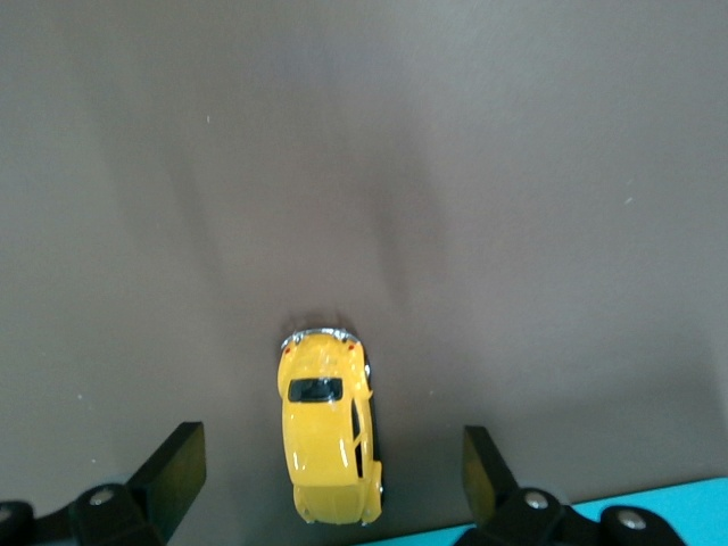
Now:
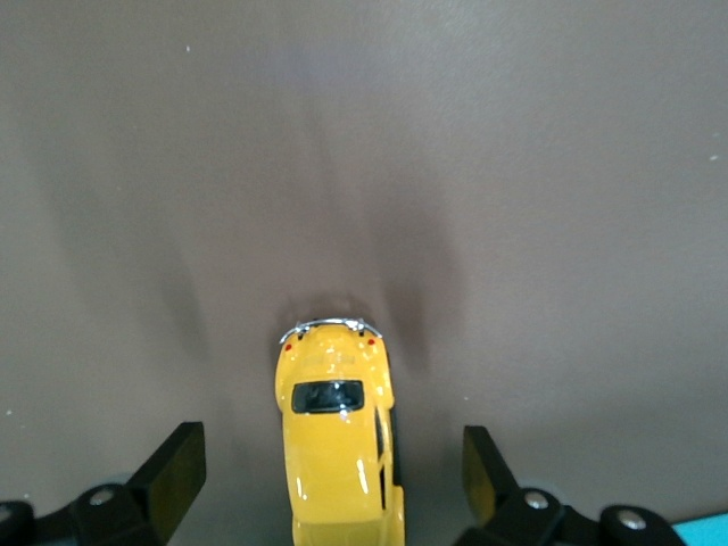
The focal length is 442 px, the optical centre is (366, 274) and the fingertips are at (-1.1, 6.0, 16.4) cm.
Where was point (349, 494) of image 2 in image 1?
[334, 465]
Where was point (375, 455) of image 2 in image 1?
[351, 436]
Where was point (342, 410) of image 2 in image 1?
[325, 400]
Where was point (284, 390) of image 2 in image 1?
[284, 384]
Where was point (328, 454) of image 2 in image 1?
[316, 434]
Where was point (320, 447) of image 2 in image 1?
[310, 429]
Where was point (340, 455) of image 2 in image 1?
[326, 436]
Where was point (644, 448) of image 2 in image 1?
[580, 436]
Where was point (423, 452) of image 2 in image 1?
[397, 434]
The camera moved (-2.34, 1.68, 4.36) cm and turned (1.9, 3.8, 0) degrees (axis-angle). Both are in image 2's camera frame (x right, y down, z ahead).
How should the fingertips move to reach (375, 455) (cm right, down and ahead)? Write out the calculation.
Match in image 1: (351, 436)
Lens distortion: small
With the camera's turn undone = (351, 436) rotated by (-1.9, -3.8, 0) degrees = (321, 454)
Disparity in x = 321 - 375 = -54 px
Pixels from centre = 321 - 366 = -45 px
Depth = (focal length * move right - pixels from centre * move ahead) / disparity = (442 * (-2.34) - (-45) * 4.36) / (-54) = (-1034.28 - (-196.2)) / (-54) = -838.08 / (-54) = 15.5 cm
Right of the camera = (x - centre x) * depth / focal length = (375 - 366) * 15.5 / 442 = 0.3 cm
Down from the camera = (y - centre y) * depth / focal length = (455 - 274) * 15.5 / 442 = 6.3 cm
Offset = (right, down, depth) - fingertips = (0.3, 6.3, 15.5) - (-1.1, 6.0, 16.4) = (1.4, 0.3, -0.9) cm
Would the fingertips close on that exact spot? yes
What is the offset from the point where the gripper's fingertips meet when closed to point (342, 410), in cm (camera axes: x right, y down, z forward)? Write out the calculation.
Match in image 1: (325, 400)
Lens distortion: small
With the camera's turn undone = (325, 400) rotated by (-1.9, -3.8, 0) degrees = (295, 417)
Disparity in x = 295 - 342 = -47 px
Pixels from centre = 295 - 366 = -71 px
Depth = (focal length * move right - pixels from centre * move ahead) / disparity = (442 * (-2.34) - (-71) * 4.36) / (-47) = (-1034.28 - (-309.56)) / (-47) = -724.72 / (-47) = 15.4 cm
Right of the camera = (x - centre x) * depth / focal length = (342 - 366) * 15.4 / 442 = -0.8 cm
Down from the camera = (y - centre y) * depth / focal length = (410 - 274) * 15.4 / 442 = 4.7 cm
Offset = (right, down, depth) - fingertips = (-0.8, 4.7, 15.4) - (-1.1, 6.0, 16.4) = (0.3, -1.3, -1.0) cm
Would the fingertips close on that exact spot? maybe
